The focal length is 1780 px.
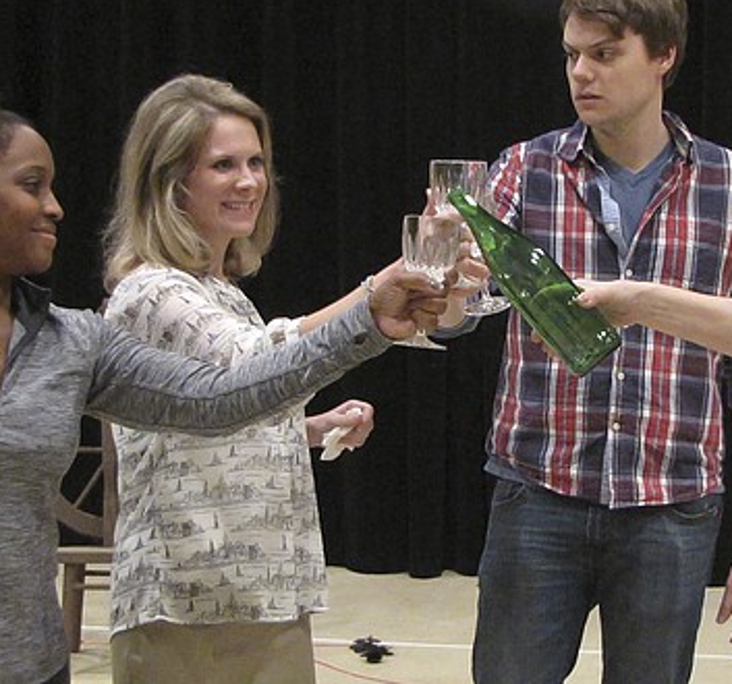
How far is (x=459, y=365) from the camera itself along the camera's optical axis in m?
6.59

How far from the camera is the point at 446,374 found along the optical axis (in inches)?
261

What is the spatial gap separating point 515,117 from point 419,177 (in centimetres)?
41

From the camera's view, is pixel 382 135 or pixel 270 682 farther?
pixel 382 135

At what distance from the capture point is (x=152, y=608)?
2.52 meters

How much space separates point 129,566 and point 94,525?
296 cm

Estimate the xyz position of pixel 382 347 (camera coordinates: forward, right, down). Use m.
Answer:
(2.24, 0.02, 0.01)

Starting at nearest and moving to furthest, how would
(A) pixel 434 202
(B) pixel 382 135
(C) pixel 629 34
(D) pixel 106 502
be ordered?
(A) pixel 434 202, (C) pixel 629 34, (D) pixel 106 502, (B) pixel 382 135

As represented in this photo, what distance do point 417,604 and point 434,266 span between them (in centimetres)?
421

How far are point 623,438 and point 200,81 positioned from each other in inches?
33.4

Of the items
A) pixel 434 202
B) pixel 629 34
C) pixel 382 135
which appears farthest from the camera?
pixel 382 135

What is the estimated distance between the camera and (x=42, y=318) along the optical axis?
233 cm

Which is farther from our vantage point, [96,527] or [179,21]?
[179,21]

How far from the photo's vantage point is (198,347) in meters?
2.42

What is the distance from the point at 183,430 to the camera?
2.37 meters

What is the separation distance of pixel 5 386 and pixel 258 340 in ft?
1.16

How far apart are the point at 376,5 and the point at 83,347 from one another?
450 cm

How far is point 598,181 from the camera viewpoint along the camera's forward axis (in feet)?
9.48

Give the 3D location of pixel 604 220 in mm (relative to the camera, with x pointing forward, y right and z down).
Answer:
(2862, 382, -194)

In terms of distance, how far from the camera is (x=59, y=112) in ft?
22.9

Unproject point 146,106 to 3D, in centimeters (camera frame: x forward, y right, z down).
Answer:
(261, -31, -33)

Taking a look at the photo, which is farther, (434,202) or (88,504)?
(88,504)

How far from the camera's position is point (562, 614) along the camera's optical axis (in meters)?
2.87
